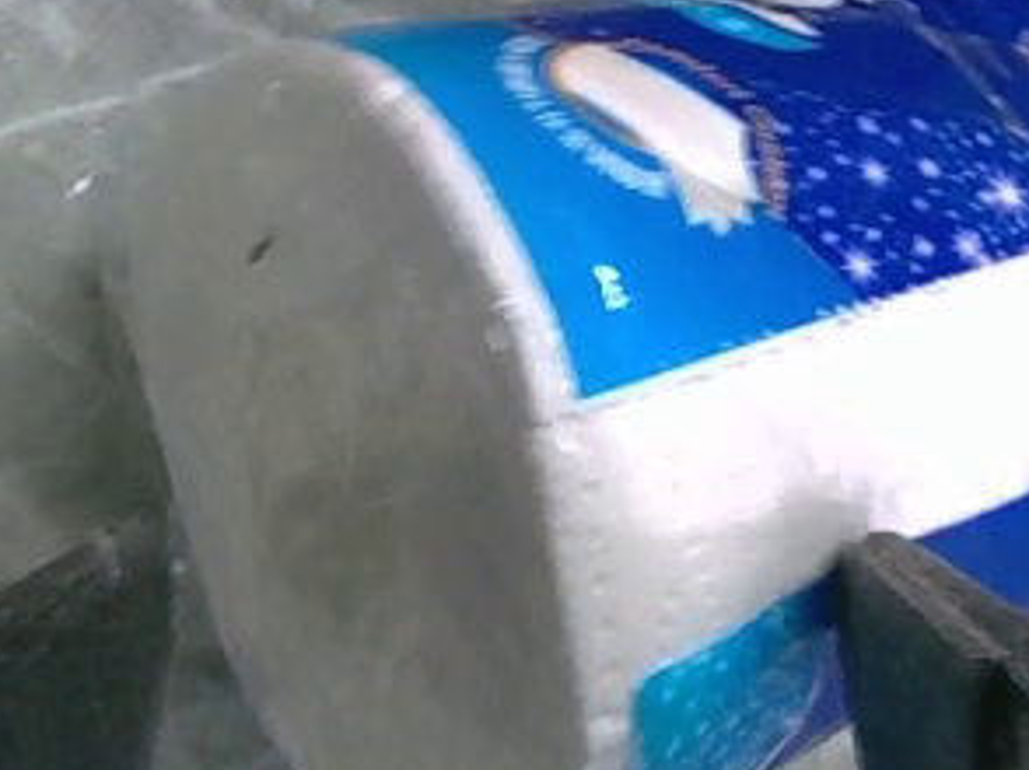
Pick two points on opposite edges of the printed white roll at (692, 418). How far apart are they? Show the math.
Real span ≈ 9.0 cm
Edges: (554, 4), (803, 751)
Span in the image = √((803 − 554)² + (751 − 4)²) = 787 px
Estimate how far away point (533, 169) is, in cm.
13.2
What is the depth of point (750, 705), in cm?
14.2
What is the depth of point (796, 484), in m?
0.14
